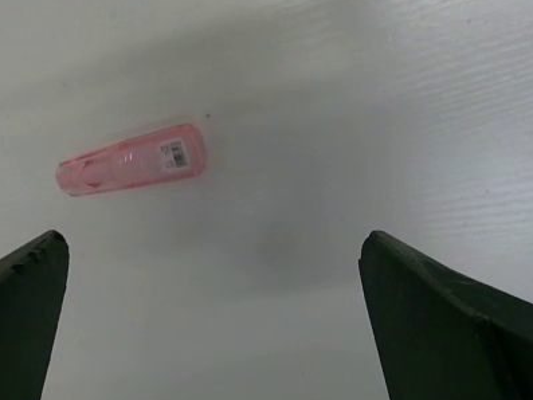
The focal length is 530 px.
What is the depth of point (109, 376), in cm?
32.3
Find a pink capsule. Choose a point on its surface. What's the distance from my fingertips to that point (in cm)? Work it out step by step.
Where the fingertips would meet: pixel (212, 243), depth ≈ 14.9 cm
Pink capsule: pixel (169, 153), depth ≈ 25.8 cm
Forward = object depth - fingertip depth = 25.8 - 14.9 = 10.9 cm
Right of the fingertips ≈ -2.2 cm
Down from the fingertips ≈ -2.7 cm
Straight-line distance = sqrt(forward^2 + right^2 + down^2) = sqrt(10.9^2 + (-2.2)^2 + (-2.7)^2) = 11.4 cm
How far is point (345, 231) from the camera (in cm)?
26.3
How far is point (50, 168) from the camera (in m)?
0.291
